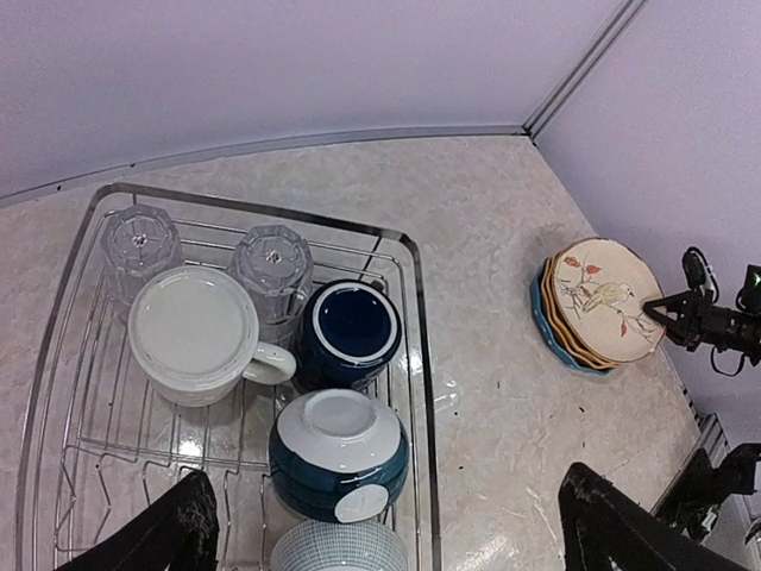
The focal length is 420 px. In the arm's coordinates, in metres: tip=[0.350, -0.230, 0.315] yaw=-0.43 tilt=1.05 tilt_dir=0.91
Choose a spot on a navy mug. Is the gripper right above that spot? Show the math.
Navy mug: at (350, 338)
Spot straight below the gripper: (266, 507)
Gap right in the picture ≈ 0.045 m
Gap up in the picture ≈ 0.130 m
Picture right, in the arm's axes = (cos(yaw), sin(yaw)) = (cos(-0.43), sin(-0.43)) = (0.909, -0.417)
Picture up, in the arm's axes = (-sin(yaw), cos(yaw)) = (0.417, 0.909)
Move = gap right × picture right + gap up × picture up = 0.045 × (0.909, -0.417) + 0.130 × (0.417, 0.909) = (0.095, 0.099) m
Target = tip + move = (0.350, -0.230) + (0.095, 0.099) = (0.445, -0.131) m
Distance to move = √(0.095² + 0.099²) = 0.137 m
Lined up (within 0.02 m)? 0.137 ≥ 0.02, so no
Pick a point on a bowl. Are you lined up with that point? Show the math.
Bowl: at (339, 445)
Spot straight below the gripper: (266, 507)
Gap right in the picture ≈ 0.036 m
Gap up in the picture ≈ 0.045 m
Picture right, in the arm's axes = (cos(yaw), sin(yaw)) = (cos(-0.43), sin(-0.43)) = (0.909, -0.417)
Picture up, in the arm's axes = (-sin(yaw), cos(yaw)) = (0.417, 0.909)
Move = gap right × picture right + gap up × picture up = 0.036 × (0.909, -0.417) + 0.045 × (0.417, 0.909) = (0.051, 0.026) m
Target = tip + move = (0.350, -0.230) + (0.051, 0.026) = (0.401, -0.204) m
Distance to move = √(0.051² + 0.026²) = 0.057 m
Lined up (within 0.02 m)? 0.057 ≥ 0.02, so no
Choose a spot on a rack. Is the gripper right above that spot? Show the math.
Rack: at (107, 445)
Spot straight below the gripper: (266, 507)
Gap right in the picture ≈ -0.155 m
Gap up in the picture ≈ 0.036 m
Picture right, in the arm's axes = (cos(yaw), sin(yaw)) = (cos(-0.43), sin(-0.43)) = (0.909, -0.417)
Picture up, in the arm's axes = (-sin(yaw), cos(yaw)) = (0.417, 0.909)
Move = gap right × picture right + gap up × picture up = -0.155 × (0.909, -0.417) + 0.036 × (0.417, 0.909) = (-0.126, 0.097) m
Target = tip + move = (0.350, -0.230) + (-0.126, 0.097) = (0.224, -0.133) m
Distance to move = √((-0.126)² + 0.097²) = 0.159 m
Lined up (within 0.02 m)? 0.159 ≥ 0.02, so no
